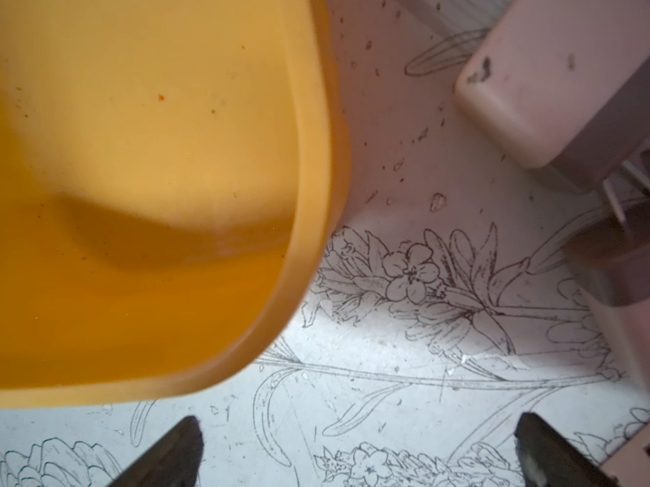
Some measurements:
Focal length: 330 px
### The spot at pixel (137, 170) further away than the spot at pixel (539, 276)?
yes

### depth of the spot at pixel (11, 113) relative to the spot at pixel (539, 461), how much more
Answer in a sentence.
It's 0.079 meters deeper.

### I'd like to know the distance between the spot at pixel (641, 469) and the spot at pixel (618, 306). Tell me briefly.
Looks like 0.064 meters.

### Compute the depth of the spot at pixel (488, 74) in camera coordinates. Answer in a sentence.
The depth is 0.080 meters.

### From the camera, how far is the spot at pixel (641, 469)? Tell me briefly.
Estimated at 0.097 meters.

